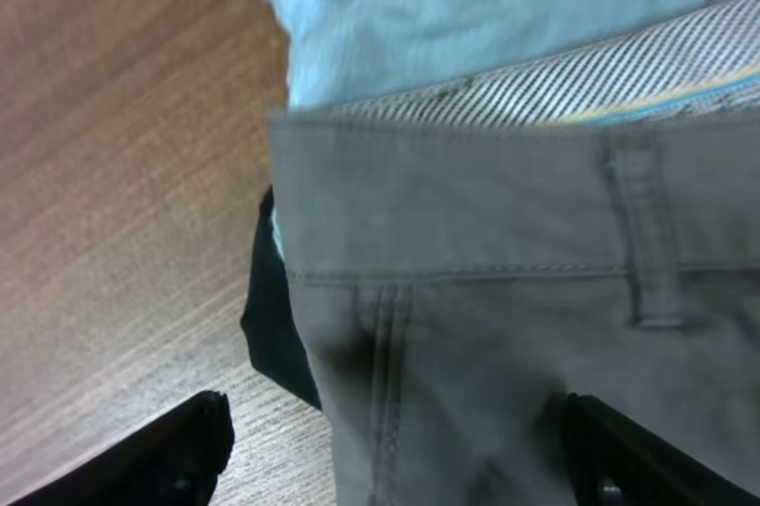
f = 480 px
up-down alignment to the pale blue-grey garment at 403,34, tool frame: 3in up
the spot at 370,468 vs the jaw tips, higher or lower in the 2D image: lower
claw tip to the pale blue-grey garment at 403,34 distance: 4in
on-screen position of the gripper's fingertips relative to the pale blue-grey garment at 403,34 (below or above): below
